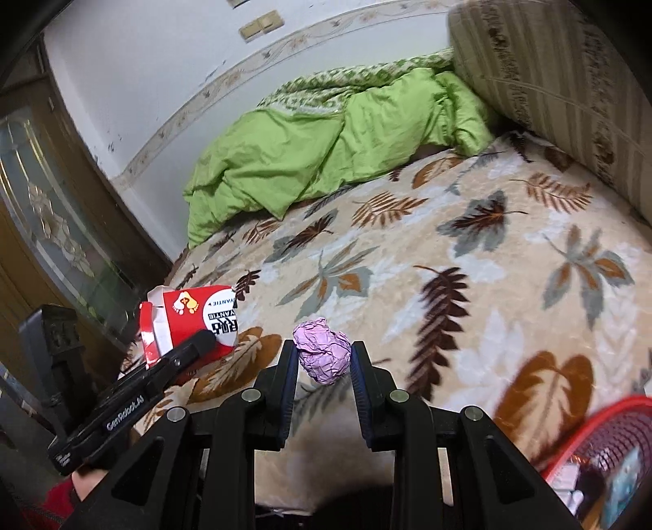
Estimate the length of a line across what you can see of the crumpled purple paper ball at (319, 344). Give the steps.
True size ≈ 3.4 cm
Opposite edges: (302, 322), (342, 375)
Apparent size = √((342 − 302)² + (375 − 322)²) = 66 px
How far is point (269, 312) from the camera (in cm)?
39.5
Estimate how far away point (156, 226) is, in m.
1.12
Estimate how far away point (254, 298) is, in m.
0.45
